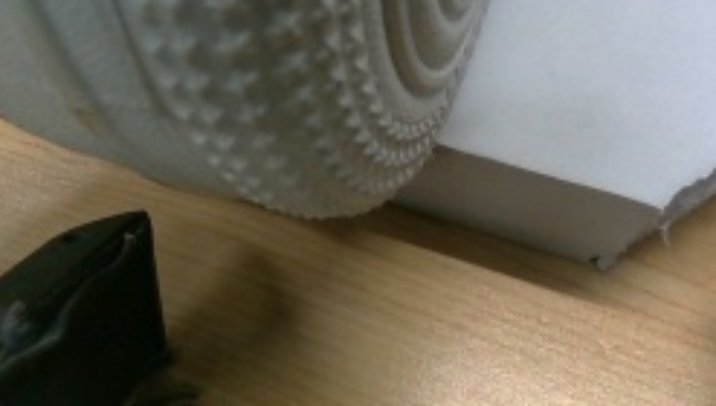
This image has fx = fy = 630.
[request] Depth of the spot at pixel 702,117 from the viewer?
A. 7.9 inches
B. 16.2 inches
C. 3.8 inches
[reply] C
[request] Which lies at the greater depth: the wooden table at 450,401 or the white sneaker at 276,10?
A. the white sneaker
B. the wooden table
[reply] B
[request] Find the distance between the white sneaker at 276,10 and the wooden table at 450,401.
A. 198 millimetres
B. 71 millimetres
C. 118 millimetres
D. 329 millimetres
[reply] B
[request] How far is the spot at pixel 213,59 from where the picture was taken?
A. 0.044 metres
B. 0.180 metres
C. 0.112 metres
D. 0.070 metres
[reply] A
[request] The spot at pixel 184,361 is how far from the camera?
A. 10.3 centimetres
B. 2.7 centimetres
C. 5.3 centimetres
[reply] A
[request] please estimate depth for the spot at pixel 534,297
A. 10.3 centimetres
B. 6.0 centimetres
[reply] A
